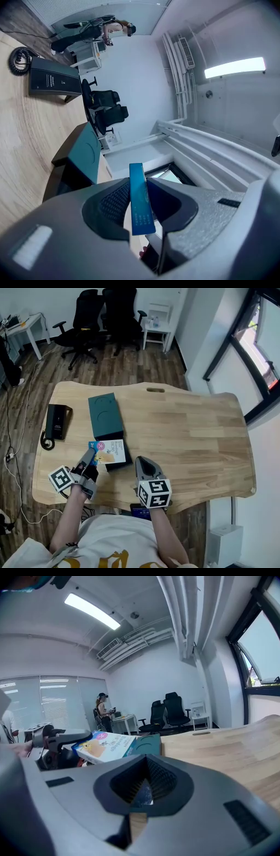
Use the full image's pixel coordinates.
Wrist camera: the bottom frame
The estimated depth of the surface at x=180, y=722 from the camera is 171 centimetres.
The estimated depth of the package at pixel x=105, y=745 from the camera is 16 centimetres.
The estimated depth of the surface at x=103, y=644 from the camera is 236 centimetres.
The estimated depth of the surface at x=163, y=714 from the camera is 208 centimetres.
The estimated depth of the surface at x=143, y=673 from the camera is 251 centimetres.
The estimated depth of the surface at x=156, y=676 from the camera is 233 centimetres.
